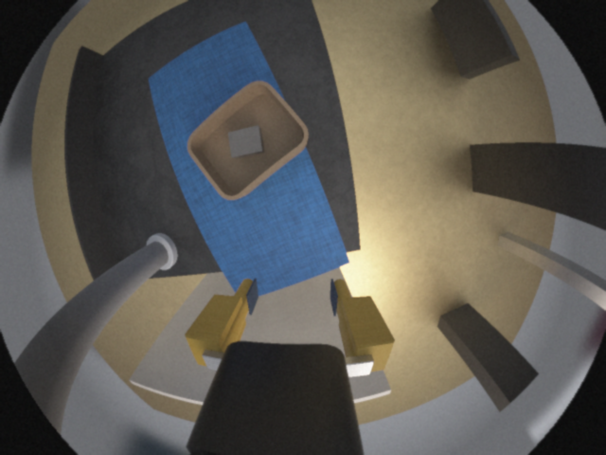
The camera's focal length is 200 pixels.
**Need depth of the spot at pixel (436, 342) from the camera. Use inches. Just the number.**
68

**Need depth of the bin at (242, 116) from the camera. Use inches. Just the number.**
13

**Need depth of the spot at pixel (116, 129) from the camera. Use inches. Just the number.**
13

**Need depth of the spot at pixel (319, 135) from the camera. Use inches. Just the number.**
14

